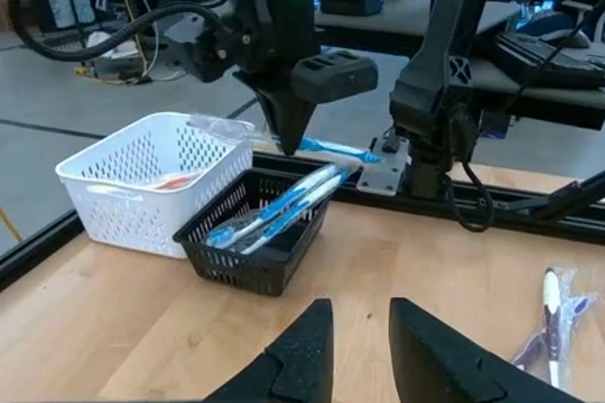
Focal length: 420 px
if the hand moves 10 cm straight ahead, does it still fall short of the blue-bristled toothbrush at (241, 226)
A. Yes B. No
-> A
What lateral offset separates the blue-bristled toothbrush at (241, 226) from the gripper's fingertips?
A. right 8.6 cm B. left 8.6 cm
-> B
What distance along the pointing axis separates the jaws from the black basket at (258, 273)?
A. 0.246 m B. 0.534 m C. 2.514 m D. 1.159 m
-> A
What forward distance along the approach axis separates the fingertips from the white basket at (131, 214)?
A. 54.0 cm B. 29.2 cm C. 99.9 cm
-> B
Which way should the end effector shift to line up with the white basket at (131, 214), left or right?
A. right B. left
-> B
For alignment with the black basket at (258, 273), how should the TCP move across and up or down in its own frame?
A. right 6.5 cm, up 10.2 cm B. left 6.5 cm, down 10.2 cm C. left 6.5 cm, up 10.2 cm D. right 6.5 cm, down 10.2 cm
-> B
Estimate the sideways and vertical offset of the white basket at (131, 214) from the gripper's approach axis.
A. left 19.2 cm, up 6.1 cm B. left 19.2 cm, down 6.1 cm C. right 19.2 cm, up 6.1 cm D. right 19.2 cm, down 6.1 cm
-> B
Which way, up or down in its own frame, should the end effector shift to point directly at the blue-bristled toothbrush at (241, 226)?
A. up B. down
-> B
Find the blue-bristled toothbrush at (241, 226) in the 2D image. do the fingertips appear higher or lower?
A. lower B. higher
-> A
